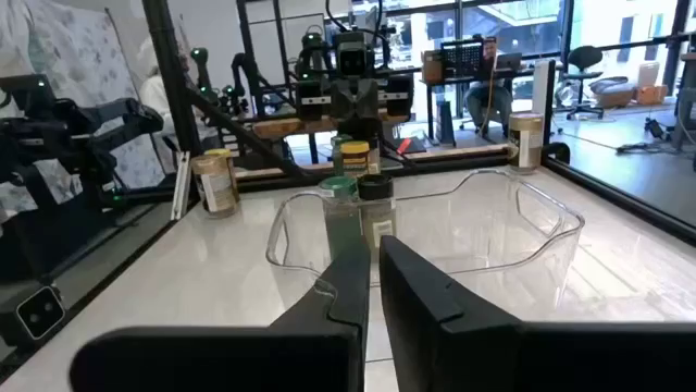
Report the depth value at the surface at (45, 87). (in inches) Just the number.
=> 25.0
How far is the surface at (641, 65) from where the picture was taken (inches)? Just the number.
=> 151.1
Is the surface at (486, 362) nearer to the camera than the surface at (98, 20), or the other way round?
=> surface at (486, 362)
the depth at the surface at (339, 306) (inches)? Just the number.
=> 2.5
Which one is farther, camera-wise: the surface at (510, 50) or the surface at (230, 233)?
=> surface at (510, 50)
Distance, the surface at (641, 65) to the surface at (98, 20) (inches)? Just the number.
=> 202.9
